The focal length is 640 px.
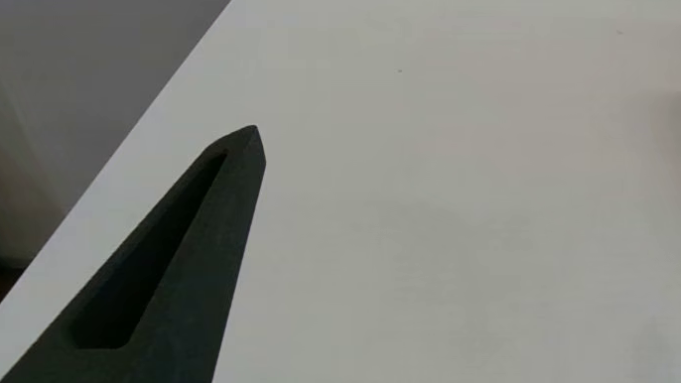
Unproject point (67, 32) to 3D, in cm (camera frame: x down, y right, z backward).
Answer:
(-19.9, -33.3, -86.8)

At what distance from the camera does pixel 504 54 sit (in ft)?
1.782

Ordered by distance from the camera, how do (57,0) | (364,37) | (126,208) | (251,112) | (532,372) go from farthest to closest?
1. (57,0)
2. (364,37)
3. (251,112)
4. (126,208)
5. (532,372)

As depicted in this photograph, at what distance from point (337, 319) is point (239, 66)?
0.886 ft

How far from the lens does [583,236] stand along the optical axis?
374mm

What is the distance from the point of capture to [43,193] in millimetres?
1154

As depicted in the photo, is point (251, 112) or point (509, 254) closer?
point (509, 254)

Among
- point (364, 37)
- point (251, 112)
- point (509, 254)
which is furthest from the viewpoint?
point (364, 37)

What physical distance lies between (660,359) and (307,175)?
0.244m

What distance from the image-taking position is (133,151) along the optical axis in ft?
1.506

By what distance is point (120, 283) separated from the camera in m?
0.091

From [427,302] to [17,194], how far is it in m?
1.001

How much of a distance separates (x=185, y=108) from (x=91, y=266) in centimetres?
15.7

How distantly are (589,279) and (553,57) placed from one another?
0.845ft

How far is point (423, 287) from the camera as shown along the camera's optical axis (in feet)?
1.165

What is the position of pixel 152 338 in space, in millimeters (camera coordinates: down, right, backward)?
(17, -21, -81)

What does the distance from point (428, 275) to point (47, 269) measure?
0.671 feet

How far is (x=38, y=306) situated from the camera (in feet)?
1.185

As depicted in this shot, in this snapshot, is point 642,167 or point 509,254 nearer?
point 509,254

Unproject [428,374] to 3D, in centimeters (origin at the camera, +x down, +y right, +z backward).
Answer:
(9.0, 4.3, -31.3)

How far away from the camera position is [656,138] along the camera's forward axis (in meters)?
0.445

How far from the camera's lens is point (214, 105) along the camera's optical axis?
499 millimetres

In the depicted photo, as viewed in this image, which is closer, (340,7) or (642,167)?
(642,167)
